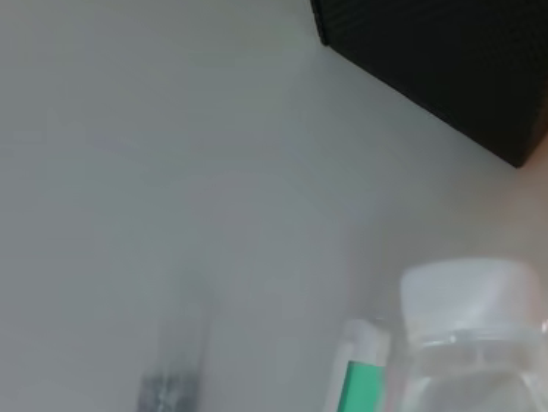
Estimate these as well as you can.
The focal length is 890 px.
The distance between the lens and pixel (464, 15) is 188 millimetres.
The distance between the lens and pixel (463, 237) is 246 millimetres.
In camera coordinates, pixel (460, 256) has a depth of 245 millimetres.
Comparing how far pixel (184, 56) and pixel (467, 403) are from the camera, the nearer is pixel (467, 403).
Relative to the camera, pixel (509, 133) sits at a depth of 230 millimetres.
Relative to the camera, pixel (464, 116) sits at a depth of 241 millimetres.
